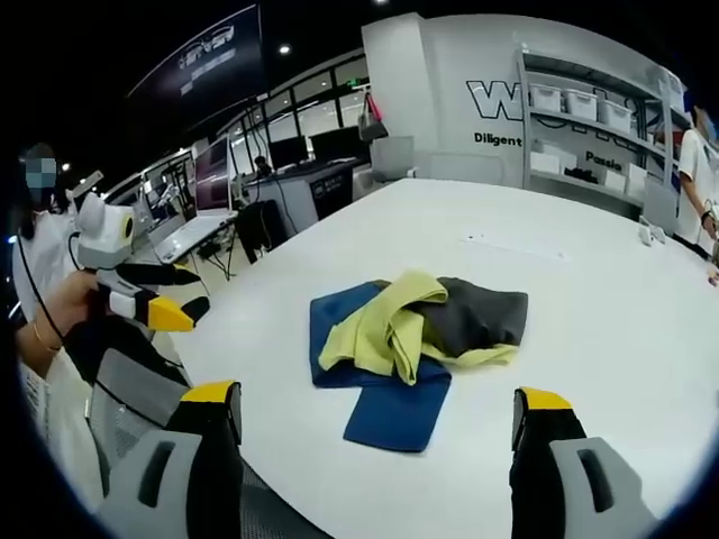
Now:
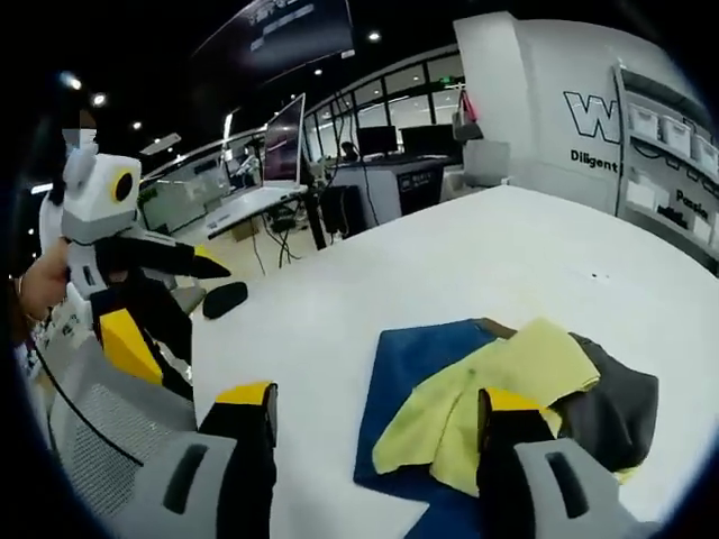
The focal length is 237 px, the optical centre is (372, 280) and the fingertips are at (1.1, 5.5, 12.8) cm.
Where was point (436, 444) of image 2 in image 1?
[353, 346]
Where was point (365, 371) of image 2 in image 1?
[306, 323]
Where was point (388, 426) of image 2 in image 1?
[324, 346]
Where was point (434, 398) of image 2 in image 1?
[346, 324]
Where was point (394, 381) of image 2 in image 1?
[324, 324]
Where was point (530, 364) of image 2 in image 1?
[396, 292]
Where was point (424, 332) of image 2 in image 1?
[338, 295]
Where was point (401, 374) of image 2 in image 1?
[327, 320]
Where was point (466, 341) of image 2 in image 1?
[366, 295]
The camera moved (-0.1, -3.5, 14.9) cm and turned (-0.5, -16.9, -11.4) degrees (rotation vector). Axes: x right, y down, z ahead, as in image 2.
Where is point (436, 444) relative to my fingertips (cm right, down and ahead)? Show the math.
Match in image 1: (353, 346)
Lens distortion: too large to triangulate
Estimated depth ≈ 13.7 cm
Right of the camera ≈ 4.6 cm
Down from the camera ≈ 11.8 cm
Offset = (right, down, depth) − fingertips = (4.6, 11.8, 13.7) − (1.1, 5.5, 12.8) = (3.5, 6.3, 0.9) cm
Is that point where the fingertips would close? no
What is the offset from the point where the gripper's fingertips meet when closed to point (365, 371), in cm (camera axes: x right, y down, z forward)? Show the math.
Match in image 1: (306, 323)
Lens distortion: small
Without the rotation = (306, 323) rotated by (0.5, 16.9, 11.4) degrees = (371, 313)
Parallax in y = 313 − 371 = -58 px
Pixels from centre = 313 − 280 = 33 px
Depth = (focal length × move down − pixels from centre × move ahead) / parallax = (237 × (-3.5) − 33 × 14.9) / (-58) = (-829.5 − 491.7) / (-58) = -1321.2 / (-58) = 22.8 cm
Right of the camera ≈ -0.7 cm
Down from the camera ≈ 9.1 cm
Offset = (right, down, depth) − fingertips = (-0.7, 9.1, 22.8) − (1.1, 5.5, 12.8) = (-1.8, 3.6, 10.0) cm
Is that point where the fingertips would close? no
